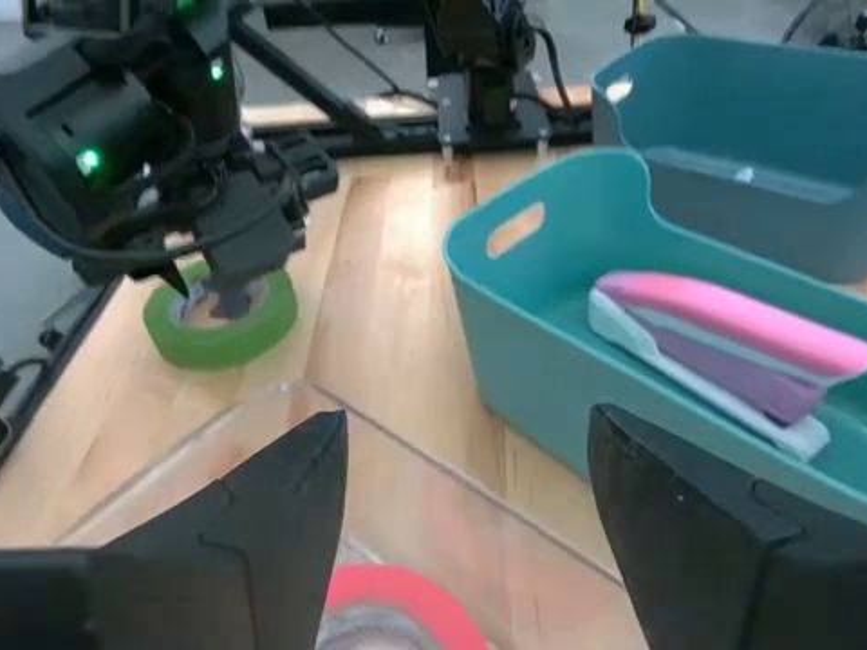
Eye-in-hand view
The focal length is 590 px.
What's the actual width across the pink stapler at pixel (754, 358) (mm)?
~68 millimetres.
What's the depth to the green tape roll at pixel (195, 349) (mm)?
~436 millimetres.
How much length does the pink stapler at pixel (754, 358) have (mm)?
~151 millimetres.
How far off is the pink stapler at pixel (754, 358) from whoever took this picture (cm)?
~33.7 centimetres.
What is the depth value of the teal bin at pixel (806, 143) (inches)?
~21.6 inches.
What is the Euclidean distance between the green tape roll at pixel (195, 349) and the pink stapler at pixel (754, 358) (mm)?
~374 millimetres.
